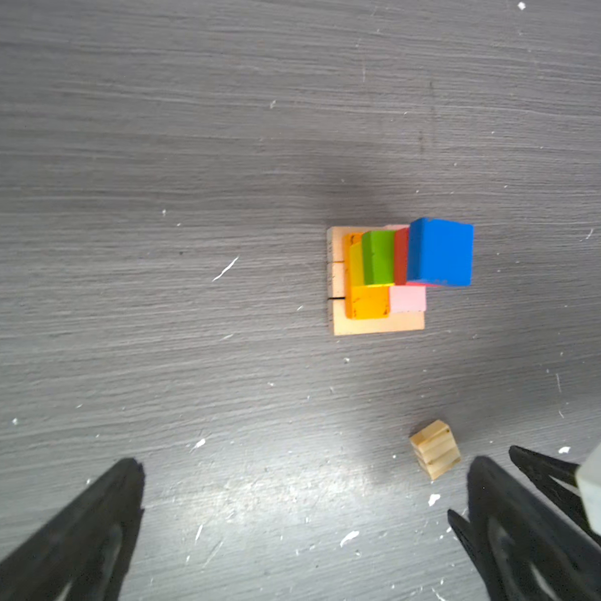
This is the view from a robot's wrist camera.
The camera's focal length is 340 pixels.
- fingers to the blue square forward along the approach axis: 10.0 cm.
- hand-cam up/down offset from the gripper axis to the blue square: Up 3.1 cm.
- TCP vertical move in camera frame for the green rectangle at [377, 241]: Up.
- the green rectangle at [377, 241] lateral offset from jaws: Right 4.7 cm.
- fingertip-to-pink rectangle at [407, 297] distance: 17.7 cm.
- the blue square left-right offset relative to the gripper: Right 7.3 cm.
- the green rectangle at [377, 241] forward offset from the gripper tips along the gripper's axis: 12.4 cm.
